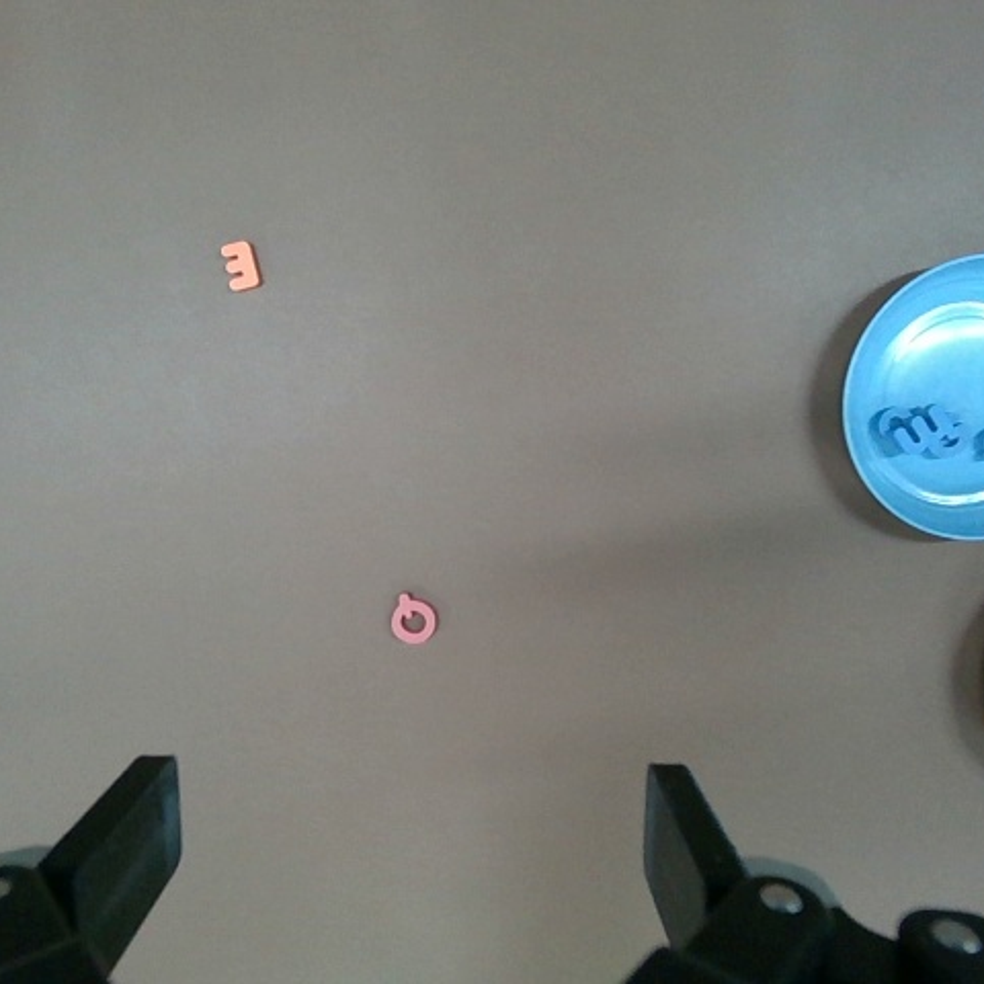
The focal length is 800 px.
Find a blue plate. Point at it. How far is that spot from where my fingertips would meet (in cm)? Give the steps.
Where the fingertips would meet: at (413, 801), depth ~ 16.4 cm
Blue plate: at (978, 388), depth ~ 56.5 cm
Ahead = object depth - fingertip depth = 56.5 - 16.4 = 40.1 cm
Right of the fingertips ~ 38.0 cm
Down from the fingertips ~ -14.3 cm
Straight-line distance = sqrt(ahead**2 + right**2 + down**2) = sqrt(40.1**2 + 38.0**2 + (-14.3)**2) = 57.1 cm
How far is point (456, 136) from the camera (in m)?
0.55
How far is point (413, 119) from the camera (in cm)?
54.5
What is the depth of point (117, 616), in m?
0.60
